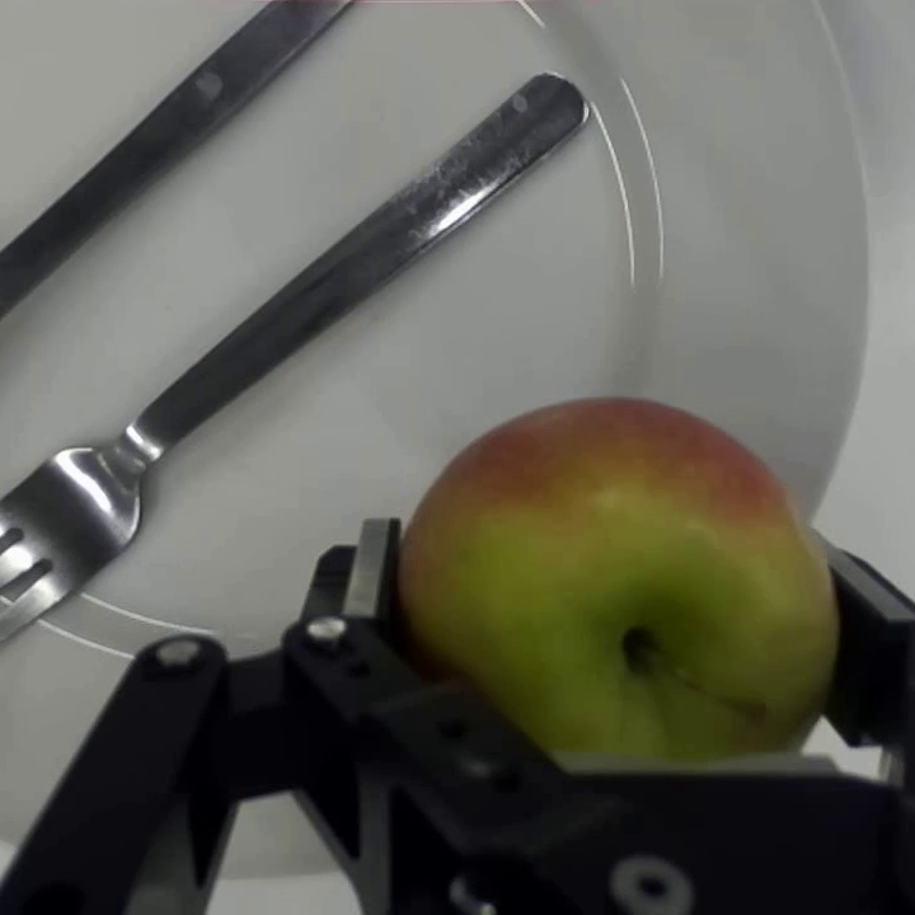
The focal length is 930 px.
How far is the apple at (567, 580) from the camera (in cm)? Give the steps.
Physical size ≈ 6.1 cm
Endpoints: (400, 580), (830, 580)
Apparent size = 830 - 400 = 430 px
Distance = focal length * physical size / apparent size = 930 * 6.1 / 430 = 13.2 cm
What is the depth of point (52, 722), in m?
0.208
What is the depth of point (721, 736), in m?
0.126
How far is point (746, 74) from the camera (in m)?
0.212
